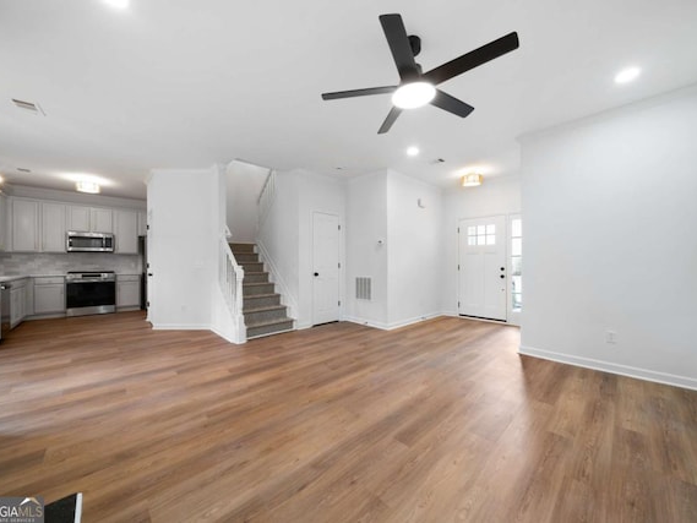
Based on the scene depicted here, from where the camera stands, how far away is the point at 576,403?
2340mm

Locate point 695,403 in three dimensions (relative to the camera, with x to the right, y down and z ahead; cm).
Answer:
(300, 123, 229)

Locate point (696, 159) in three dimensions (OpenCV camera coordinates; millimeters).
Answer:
(3311, -964, 2528)

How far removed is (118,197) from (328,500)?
8442 millimetres

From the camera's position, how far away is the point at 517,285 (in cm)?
525

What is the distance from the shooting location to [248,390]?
2.72 meters

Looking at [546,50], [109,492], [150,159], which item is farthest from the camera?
[150,159]

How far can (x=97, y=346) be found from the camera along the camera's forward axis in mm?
4179

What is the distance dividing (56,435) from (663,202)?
5.56 meters

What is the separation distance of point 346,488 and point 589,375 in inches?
116

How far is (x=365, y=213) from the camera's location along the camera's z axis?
542 centimetres

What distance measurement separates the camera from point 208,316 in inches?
204

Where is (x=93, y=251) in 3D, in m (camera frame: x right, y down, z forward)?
(-5.89, -0.23, 6.70)

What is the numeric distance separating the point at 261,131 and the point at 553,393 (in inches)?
169

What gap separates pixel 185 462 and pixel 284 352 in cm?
207

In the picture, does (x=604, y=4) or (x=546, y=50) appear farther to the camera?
(x=546, y=50)

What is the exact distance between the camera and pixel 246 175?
6817mm

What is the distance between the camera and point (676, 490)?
145 cm

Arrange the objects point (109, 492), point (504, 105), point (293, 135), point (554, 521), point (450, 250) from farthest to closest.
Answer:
1. point (450, 250)
2. point (293, 135)
3. point (504, 105)
4. point (109, 492)
5. point (554, 521)

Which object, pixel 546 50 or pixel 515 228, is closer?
pixel 546 50

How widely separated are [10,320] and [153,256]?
2.45 meters

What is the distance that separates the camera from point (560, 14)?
5.91ft

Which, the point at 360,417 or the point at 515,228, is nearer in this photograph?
the point at 360,417
